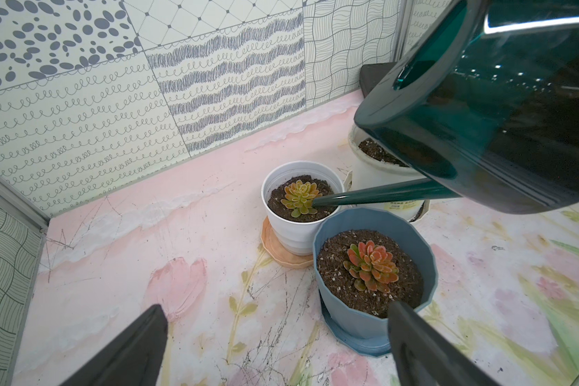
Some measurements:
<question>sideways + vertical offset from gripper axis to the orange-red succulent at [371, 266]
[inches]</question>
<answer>4.5 inches to the right and 4.8 inches down.</answer>
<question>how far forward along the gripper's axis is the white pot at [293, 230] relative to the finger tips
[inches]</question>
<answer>Around 8.1 inches.</answer>
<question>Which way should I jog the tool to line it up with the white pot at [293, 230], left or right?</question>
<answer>Right.</answer>
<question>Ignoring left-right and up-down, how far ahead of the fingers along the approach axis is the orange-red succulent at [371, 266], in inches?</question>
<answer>Around 5.8 inches.</answer>
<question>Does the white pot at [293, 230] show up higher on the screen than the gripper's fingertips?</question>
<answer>Yep.</answer>
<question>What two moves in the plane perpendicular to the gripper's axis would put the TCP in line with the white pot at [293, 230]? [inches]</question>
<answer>0.9 inches to the right and 4.6 inches down.</answer>
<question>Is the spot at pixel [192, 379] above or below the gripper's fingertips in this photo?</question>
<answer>Below.</answer>
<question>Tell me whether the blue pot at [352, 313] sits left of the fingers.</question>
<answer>Nope.</answer>
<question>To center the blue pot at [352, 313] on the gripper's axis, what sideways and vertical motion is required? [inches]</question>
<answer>3.0 inches to the right and 5.1 inches down.</answer>
